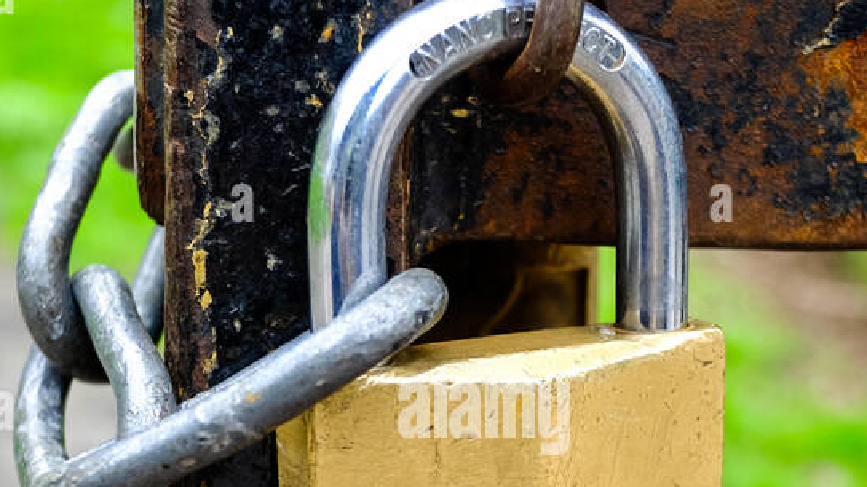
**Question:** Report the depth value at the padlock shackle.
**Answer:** The distance between the lens and the padlock shackle is 297 mm.

